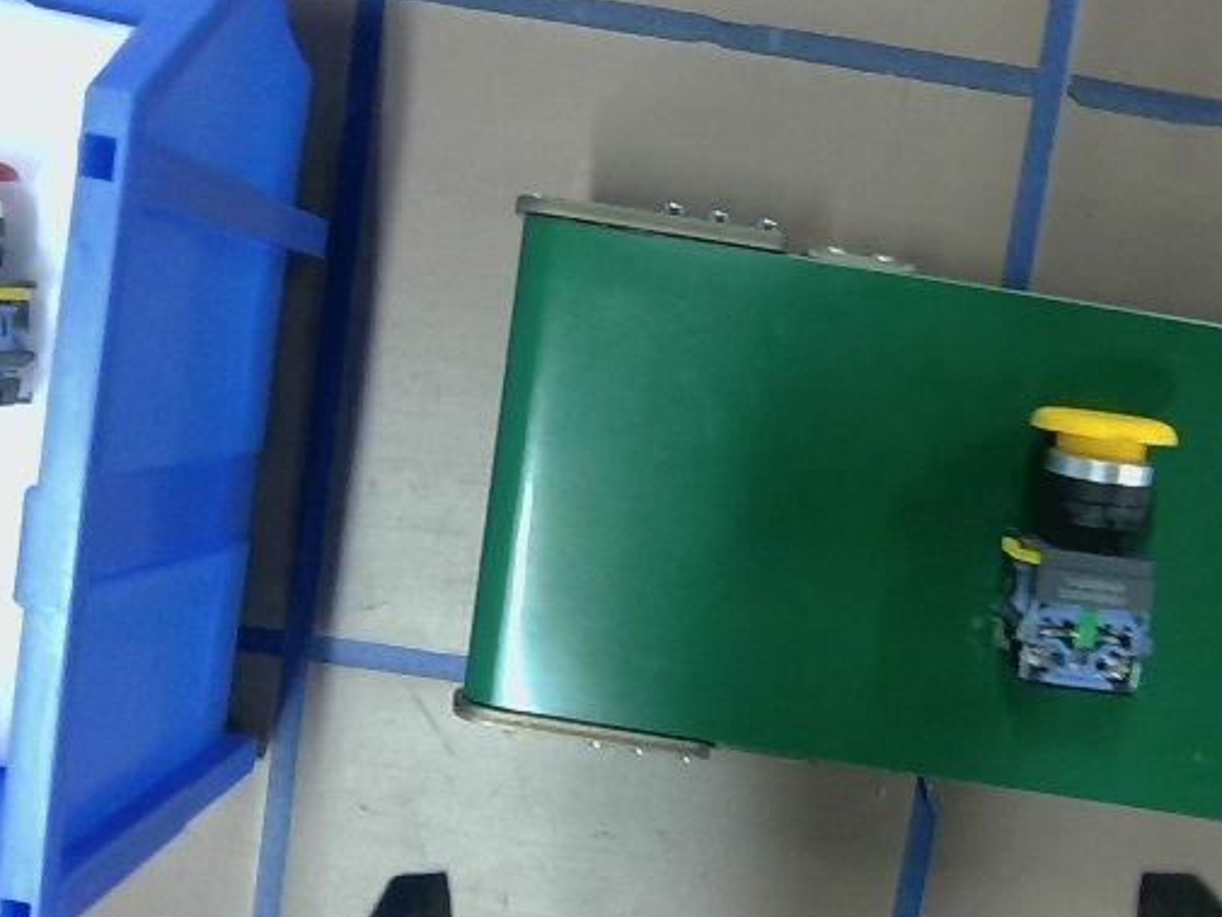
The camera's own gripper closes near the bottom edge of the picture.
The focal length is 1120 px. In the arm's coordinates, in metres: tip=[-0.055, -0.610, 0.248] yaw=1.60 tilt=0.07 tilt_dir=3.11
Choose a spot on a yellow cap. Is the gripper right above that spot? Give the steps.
Yellow cap: pixel (1090, 434)
Going straight down, the gripper lands at: (761, 652)
Error right in the picture ≈ 0.095 m
Error up in the picture ≈ 0.064 m
Picture right, in the arm's axes = (cos(yaw), sin(yaw)) = (cos(1.60), sin(1.60)) = (-0.029, 1.000)
Picture up, in the arm's axes = (-sin(yaw), cos(yaw)) = (-1.000, -0.029)
Move = error right * picture right + error up * picture up = 0.095 * (-0.029, 1.000) + 0.064 * (-1.000, -0.029) = (-0.067, 0.093) m
Goal = tip + move = (-0.055, -0.610) + (-0.067, 0.093) = (-0.122, -0.517) m
Distance to move = sqrt((-0.067)^2 + 0.093^2) = 0.115 m
Lined up (within 0.02 m)? 0.115 >= 0.02, so no
